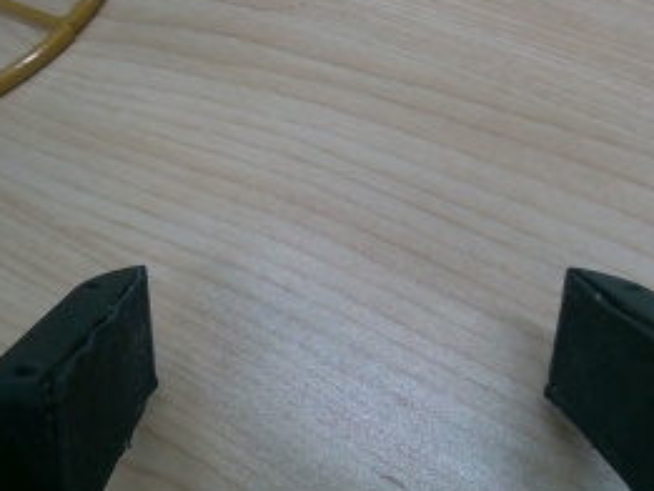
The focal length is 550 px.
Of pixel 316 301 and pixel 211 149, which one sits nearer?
pixel 316 301

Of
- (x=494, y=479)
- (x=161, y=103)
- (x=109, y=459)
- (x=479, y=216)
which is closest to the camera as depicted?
(x=109, y=459)

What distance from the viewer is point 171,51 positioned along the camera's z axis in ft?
0.518

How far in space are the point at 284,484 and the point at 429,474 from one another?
0.027m

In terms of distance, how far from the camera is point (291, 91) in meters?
0.148

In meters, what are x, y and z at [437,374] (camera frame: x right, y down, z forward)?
(0.022, 0.026, 0.109)

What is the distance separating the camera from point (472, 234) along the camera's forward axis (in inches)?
4.87

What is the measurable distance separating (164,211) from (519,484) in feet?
0.316

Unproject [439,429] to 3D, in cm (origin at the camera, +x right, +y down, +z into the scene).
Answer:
(2.1, 3.5, 10.4)

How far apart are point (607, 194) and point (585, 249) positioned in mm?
16

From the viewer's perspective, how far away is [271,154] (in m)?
0.138

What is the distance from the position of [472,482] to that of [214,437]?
4.9cm

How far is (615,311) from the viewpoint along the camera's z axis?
7.5cm

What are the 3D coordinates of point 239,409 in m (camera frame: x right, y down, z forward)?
(-0.018, 0.033, 0.107)

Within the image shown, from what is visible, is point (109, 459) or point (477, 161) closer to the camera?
point (109, 459)

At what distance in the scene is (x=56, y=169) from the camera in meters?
0.139

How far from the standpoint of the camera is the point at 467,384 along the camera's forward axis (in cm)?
10.8

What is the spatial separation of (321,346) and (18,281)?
7.2cm

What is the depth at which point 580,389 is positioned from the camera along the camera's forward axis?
0.083 meters

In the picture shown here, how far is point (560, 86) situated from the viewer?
0.143 m

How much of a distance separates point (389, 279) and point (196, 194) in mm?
52

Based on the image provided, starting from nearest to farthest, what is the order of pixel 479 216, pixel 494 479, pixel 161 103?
pixel 494 479 < pixel 479 216 < pixel 161 103

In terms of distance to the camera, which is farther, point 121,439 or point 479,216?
point 479,216
